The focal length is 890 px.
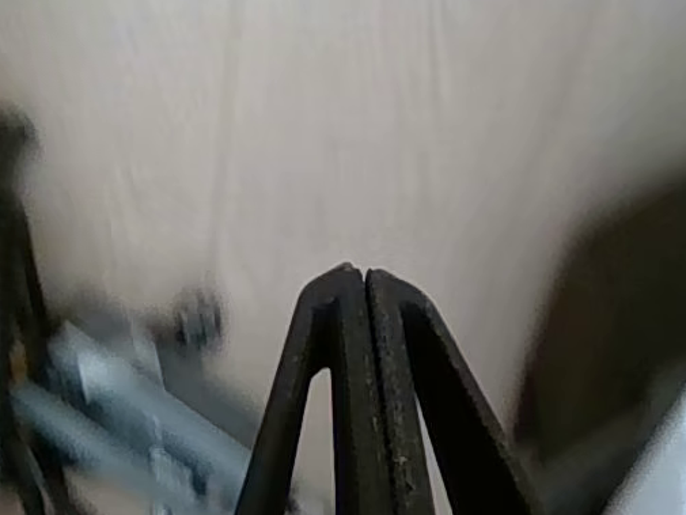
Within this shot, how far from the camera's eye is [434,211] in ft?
2.007

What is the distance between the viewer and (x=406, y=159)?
588 mm

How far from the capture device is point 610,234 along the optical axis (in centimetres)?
60.9

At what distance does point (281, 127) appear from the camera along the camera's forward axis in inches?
22.60

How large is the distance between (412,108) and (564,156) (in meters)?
0.104

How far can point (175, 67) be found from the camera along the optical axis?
55.3 centimetres

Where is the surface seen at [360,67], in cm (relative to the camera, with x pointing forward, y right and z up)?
(54.6, 0.9, 11.4)

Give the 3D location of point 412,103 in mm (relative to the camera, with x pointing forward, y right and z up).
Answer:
(562, 42, 94)

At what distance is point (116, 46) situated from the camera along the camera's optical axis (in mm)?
548

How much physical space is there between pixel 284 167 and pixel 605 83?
8.09 inches

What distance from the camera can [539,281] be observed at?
0.640m

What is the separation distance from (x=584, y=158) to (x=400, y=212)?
124mm

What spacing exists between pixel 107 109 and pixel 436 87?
21.1cm

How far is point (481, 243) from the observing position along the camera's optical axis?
2.054ft

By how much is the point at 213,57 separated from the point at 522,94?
0.622 feet

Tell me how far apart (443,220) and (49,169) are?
27.8 centimetres

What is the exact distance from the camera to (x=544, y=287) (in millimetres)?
641

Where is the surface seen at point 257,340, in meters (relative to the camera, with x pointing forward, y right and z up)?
(0.686, -0.068, -0.066)
